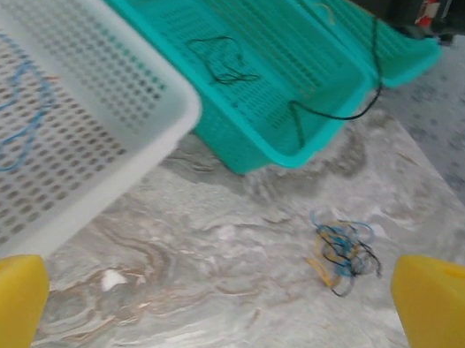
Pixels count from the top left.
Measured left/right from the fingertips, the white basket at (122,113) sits 106 mm left.
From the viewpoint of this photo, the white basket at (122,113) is 386 mm away.
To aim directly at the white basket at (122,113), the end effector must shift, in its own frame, down.
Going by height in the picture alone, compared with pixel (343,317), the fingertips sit higher.
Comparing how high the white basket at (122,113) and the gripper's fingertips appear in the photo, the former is higher.
